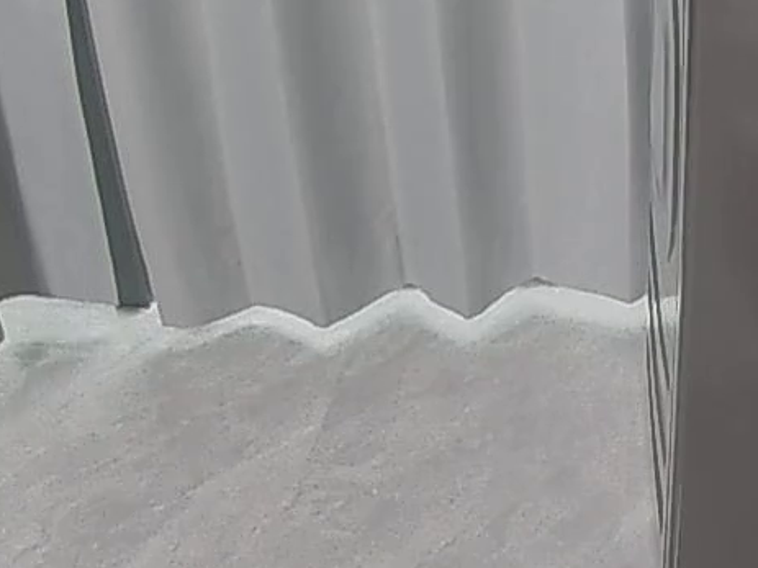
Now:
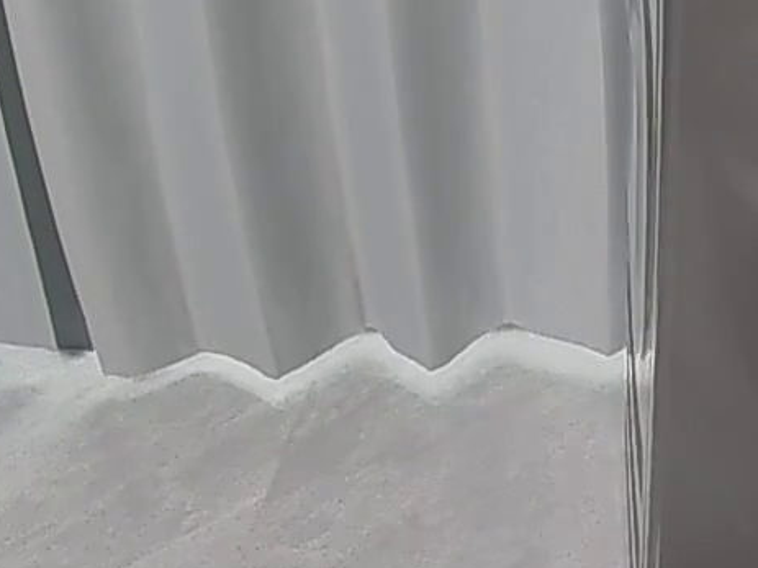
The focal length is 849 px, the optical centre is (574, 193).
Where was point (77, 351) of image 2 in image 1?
[137, 306]
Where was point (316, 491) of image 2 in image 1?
[367, 422]
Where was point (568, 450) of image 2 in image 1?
[594, 385]
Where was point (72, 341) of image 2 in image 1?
[133, 296]
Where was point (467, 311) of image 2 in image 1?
[500, 264]
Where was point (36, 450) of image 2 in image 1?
[102, 394]
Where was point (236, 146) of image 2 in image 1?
[295, 112]
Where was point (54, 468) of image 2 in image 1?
[121, 409]
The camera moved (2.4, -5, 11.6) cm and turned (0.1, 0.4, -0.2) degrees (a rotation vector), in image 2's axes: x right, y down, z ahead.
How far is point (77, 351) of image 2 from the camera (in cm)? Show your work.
Same point in image 1: (137, 306)
Lens distortion: too large to triangulate
Estimated depth ~ 110.5 cm
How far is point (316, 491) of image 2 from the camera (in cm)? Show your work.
Same point in image 1: (367, 422)
Lens distortion: too large to triangulate
Estimated depth ~ 90.5 cm
